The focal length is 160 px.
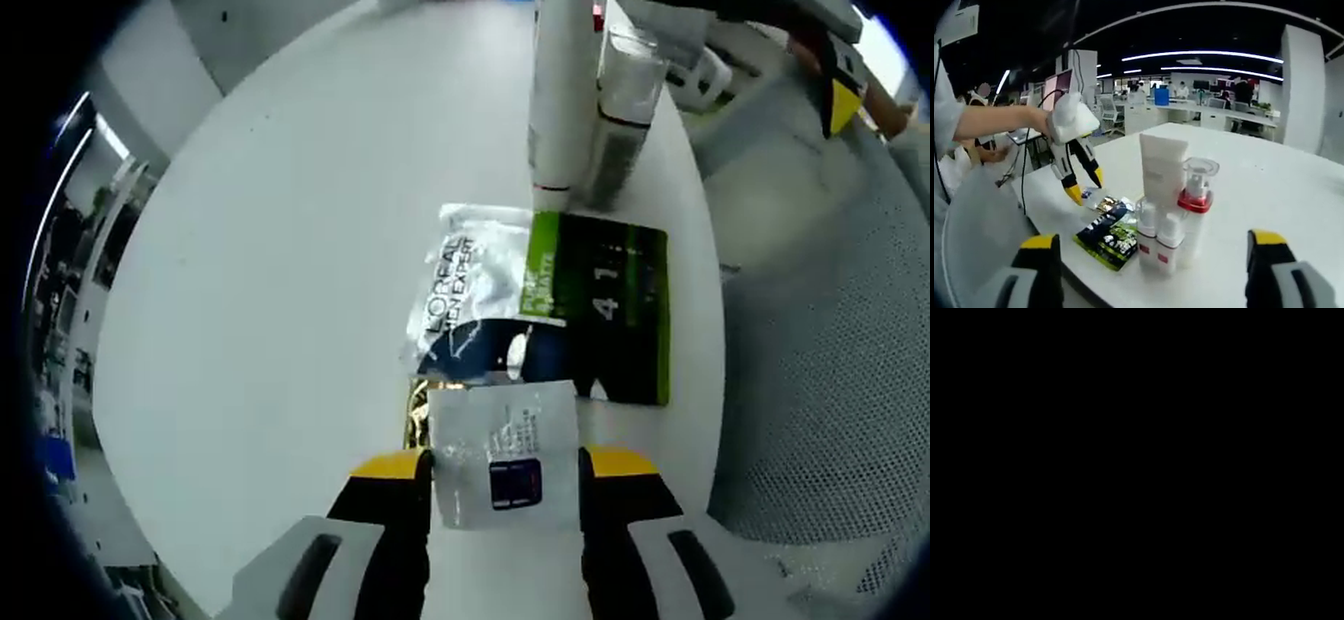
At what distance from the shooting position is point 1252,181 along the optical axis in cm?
41.4

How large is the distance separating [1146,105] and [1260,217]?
2.818 m

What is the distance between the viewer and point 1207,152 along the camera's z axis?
0.646 m

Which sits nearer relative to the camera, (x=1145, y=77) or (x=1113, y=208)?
(x=1113, y=208)

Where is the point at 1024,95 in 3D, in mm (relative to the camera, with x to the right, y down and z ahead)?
(-1157, -593, 1260)

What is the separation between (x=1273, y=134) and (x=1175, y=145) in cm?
267.9

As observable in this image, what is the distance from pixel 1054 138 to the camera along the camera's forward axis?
254 millimetres

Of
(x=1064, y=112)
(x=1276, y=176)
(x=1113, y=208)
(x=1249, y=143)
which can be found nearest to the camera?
(x=1064, y=112)

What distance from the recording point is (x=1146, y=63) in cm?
502.8

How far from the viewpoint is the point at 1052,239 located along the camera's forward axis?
0.286 ft

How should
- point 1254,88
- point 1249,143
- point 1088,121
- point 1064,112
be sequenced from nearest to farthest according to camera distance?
point 1064,112 → point 1088,121 → point 1249,143 → point 1254,88

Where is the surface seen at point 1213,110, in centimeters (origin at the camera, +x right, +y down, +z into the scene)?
(132.8, -80.6, 263.7)

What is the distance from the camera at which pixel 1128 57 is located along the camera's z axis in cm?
479.7

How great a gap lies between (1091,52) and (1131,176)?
15.687ft

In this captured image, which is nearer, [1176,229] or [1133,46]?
[1176,229]

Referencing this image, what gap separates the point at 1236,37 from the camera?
2.607m

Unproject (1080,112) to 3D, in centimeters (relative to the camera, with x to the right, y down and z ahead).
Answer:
(-9.3, -6.6, 24.0)

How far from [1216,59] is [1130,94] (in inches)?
137.25

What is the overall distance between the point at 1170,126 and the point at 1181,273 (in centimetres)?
102.5

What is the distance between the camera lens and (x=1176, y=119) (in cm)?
335.8

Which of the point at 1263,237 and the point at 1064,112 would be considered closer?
the point at 1263,237

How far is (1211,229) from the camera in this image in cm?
26.5

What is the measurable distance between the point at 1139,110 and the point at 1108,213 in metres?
2.799
